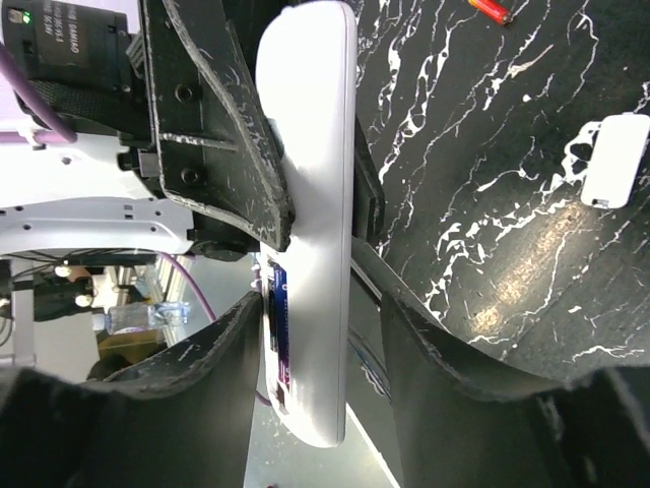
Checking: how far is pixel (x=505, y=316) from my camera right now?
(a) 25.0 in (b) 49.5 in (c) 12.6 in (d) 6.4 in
c

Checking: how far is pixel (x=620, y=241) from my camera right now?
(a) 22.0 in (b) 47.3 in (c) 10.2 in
c

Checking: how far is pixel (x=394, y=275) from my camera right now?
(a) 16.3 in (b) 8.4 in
a

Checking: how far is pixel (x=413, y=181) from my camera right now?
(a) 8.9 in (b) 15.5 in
b

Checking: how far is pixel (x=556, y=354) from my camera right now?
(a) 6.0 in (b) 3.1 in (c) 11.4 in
c

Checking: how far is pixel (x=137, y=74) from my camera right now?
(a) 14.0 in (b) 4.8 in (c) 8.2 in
c

